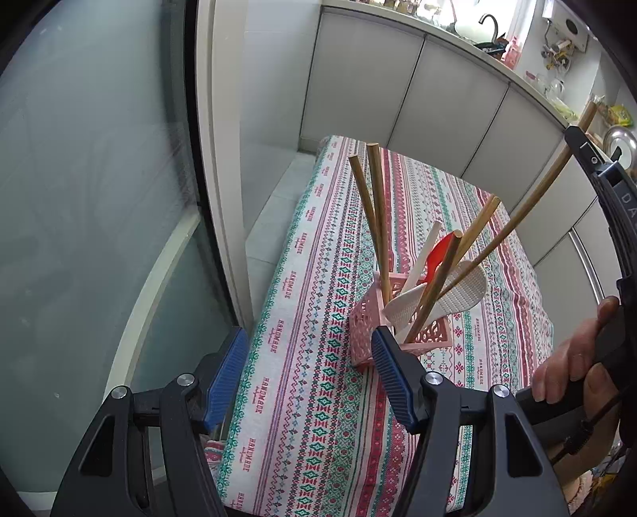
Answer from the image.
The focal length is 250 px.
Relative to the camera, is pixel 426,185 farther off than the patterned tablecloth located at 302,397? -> Yes
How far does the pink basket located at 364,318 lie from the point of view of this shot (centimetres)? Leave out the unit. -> 24.7
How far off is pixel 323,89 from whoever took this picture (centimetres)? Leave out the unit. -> 83.1
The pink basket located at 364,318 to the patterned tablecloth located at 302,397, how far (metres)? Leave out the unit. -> 0.111
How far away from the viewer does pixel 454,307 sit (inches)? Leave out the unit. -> 8.2
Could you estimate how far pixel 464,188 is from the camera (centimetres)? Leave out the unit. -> 58.8
